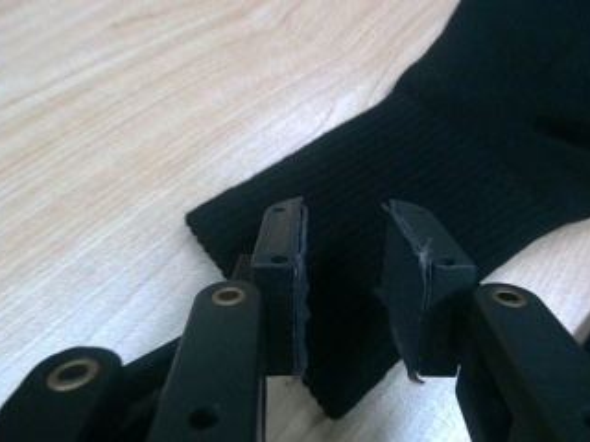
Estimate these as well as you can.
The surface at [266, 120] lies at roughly 152 mm from the camera.
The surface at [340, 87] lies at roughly 161 mm from the camera.
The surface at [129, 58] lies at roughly 165 mm from the camera.
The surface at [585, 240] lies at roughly 134 mm from the camera.
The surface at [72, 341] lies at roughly 115 mm from the camera.
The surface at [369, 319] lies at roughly 99 mm from the camera.
